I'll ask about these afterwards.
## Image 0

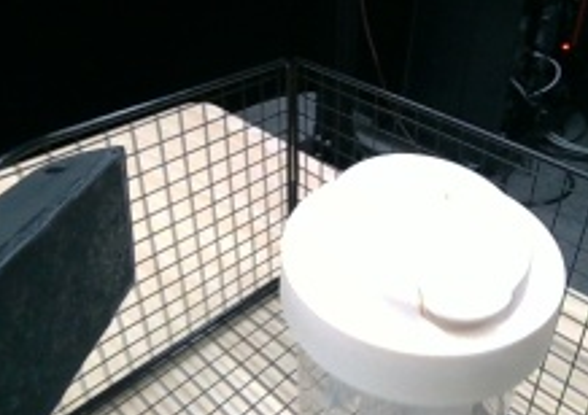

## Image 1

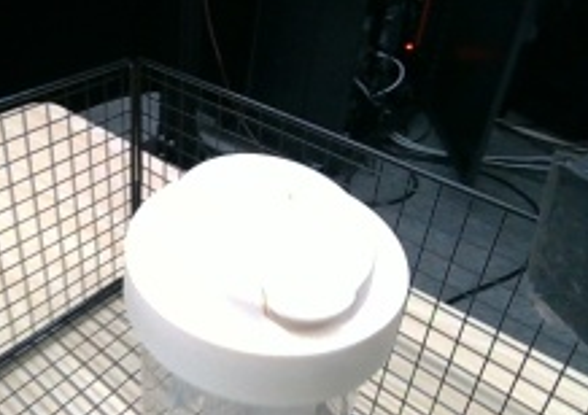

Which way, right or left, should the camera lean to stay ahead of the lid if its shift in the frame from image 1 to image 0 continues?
right
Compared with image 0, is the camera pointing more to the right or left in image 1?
right
